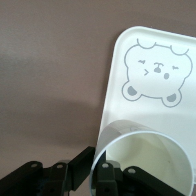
(1) How far is the surface at (99,150) from me, looking through this camera?
A) 23.0 in
B) 48.2 in
C) 5.3 in
D) 11.0 in
Solution: C)
(2) The surface at (190,146) — depth?
A) 19.8 in
B) 9.9 in
C) 2.4 in
D) 4.9 in
Solution: B)
(3) For the log: distance between the surface at (190,146) and the surface at (137,89)?
A) 5.2 in
B) 3.0 in
Solution: A)
(4) Which is closer: the surface at (111,138), the surface at (93,80)?
A) the surface at (93,80)
B) the surface at (111,138)
Solution: B)
(5) what depth is the surface at (99,107) at
A) 9.5 in
B) 19.6 in
Solution: A)
